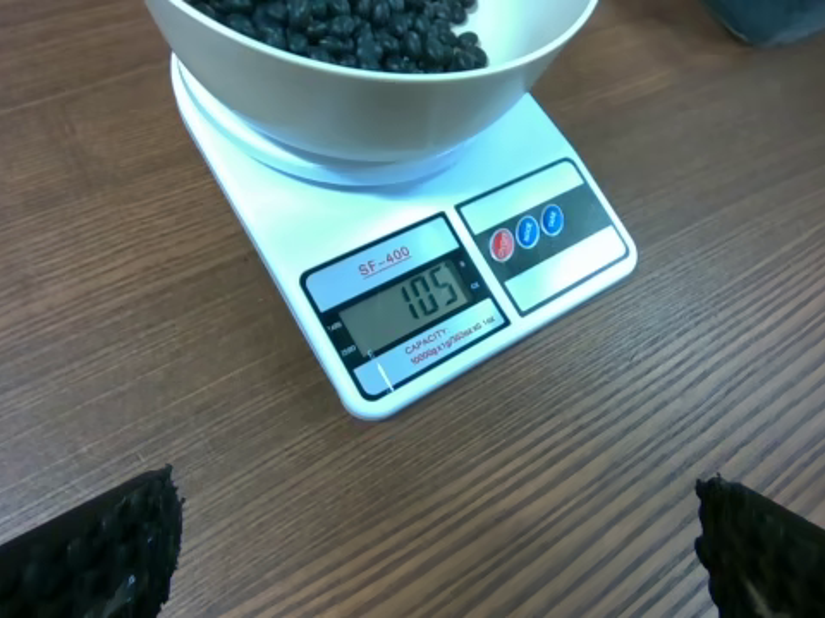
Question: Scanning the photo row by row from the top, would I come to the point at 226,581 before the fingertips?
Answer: no

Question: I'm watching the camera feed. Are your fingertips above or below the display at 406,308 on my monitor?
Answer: below

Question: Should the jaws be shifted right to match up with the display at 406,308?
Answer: no

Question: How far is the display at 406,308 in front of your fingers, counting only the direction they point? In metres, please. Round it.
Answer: about 0.13 m

